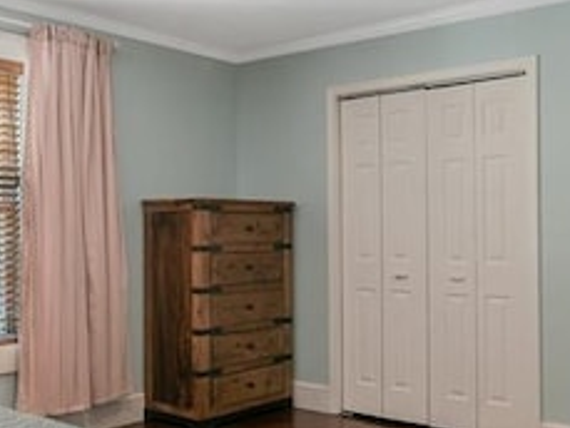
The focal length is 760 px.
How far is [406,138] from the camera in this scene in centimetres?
459

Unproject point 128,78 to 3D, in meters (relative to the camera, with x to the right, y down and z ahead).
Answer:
(-0.95, -0.80, 4.51)

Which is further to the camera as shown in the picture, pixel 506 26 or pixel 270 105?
pixel 270 105

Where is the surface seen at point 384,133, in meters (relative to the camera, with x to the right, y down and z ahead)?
(0.58, -0.48, 4.68)

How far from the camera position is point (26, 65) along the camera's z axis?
3.92m

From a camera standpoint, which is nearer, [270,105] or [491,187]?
[491,187]

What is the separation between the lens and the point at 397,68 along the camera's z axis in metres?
4.59

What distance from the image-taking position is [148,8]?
13.7ft

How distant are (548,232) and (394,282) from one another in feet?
3.15

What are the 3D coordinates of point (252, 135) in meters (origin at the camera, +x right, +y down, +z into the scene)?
(-0.24, -0.53, 5.26)

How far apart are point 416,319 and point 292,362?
93 centimetres

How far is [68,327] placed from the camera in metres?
3.96

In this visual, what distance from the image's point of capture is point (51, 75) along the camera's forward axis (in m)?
3.97

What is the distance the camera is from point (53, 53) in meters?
4.00

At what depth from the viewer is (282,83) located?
5112mm

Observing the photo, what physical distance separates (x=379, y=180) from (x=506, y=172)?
78 cm

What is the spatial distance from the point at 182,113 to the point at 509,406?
2605mm

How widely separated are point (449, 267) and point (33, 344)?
91.4 inches

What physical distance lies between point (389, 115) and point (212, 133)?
1199mm

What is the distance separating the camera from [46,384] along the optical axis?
3.84 meters
